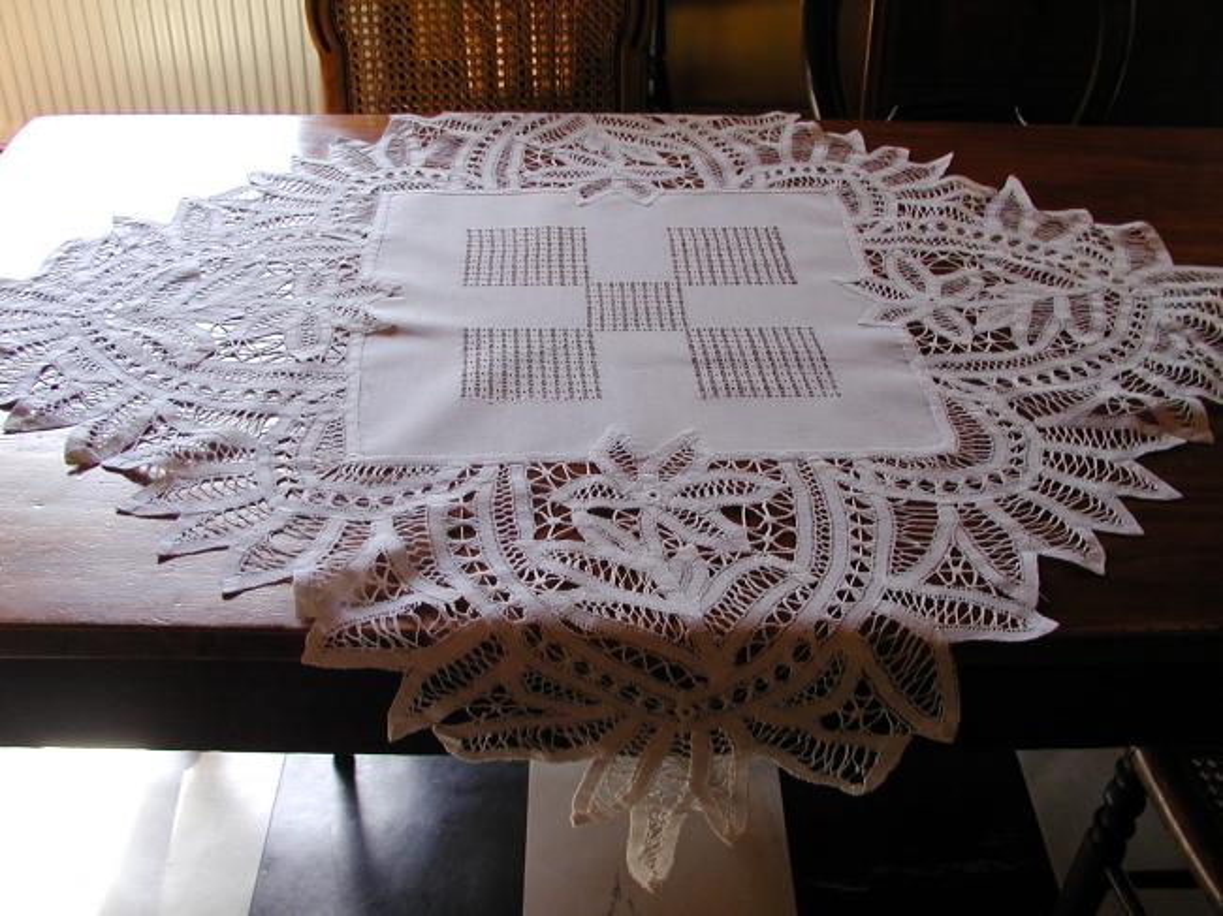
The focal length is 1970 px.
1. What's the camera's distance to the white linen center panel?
1.46 meters.
